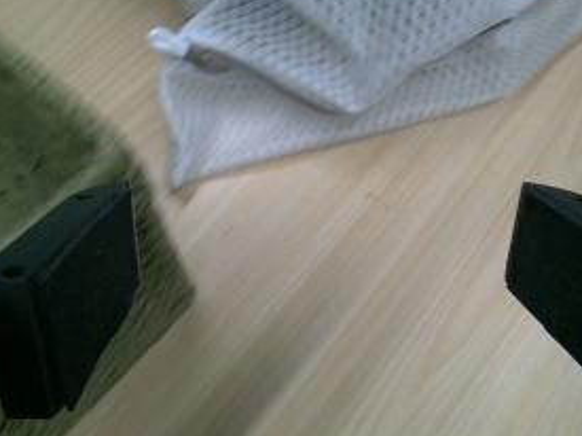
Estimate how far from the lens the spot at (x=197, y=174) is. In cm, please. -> approx. 24.0 cm
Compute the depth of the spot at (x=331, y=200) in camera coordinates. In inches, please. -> approx. 9.3 in
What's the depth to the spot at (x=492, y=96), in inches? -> approx. 10.1 in
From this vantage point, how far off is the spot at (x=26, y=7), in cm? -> approx. 28.7 cm
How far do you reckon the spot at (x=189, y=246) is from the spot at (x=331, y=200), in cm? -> approx. 7.5 cm
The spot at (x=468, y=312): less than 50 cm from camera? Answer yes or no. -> yes
